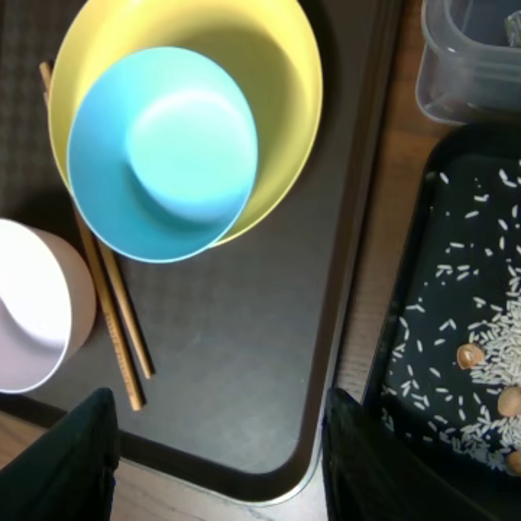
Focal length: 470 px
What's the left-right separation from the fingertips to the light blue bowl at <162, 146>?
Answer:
3.6 cm to the left
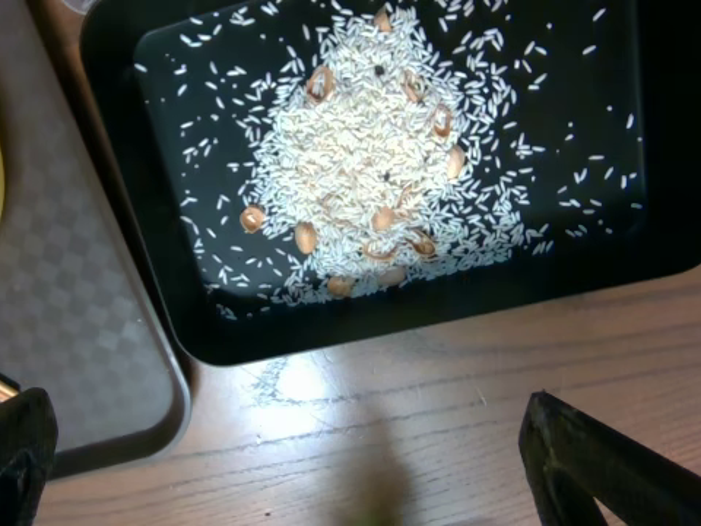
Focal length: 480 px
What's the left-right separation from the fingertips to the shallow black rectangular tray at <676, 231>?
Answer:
20.0 cm to the right
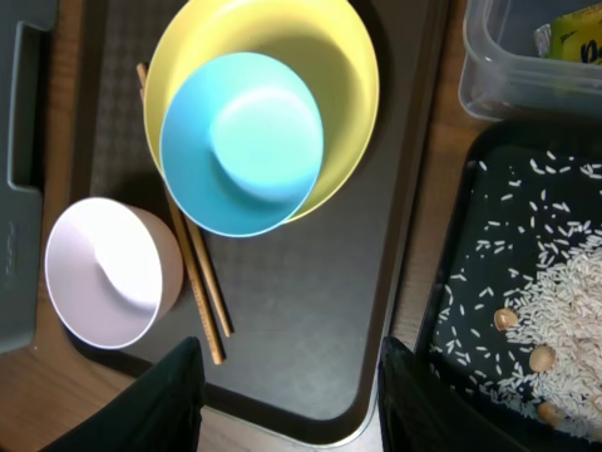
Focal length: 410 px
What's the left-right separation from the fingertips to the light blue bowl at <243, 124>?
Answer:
3.4 cm to the left
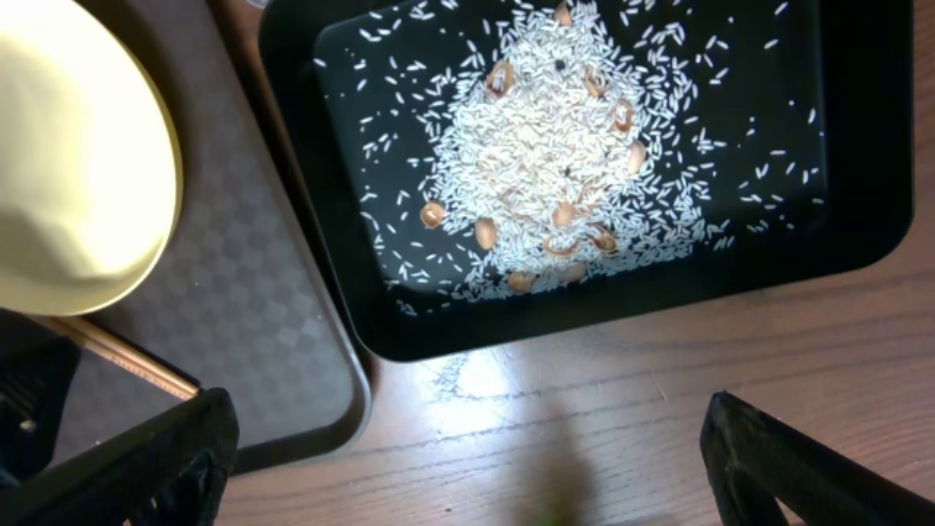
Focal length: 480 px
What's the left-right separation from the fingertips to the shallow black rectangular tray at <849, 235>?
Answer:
19.7 cm to the right
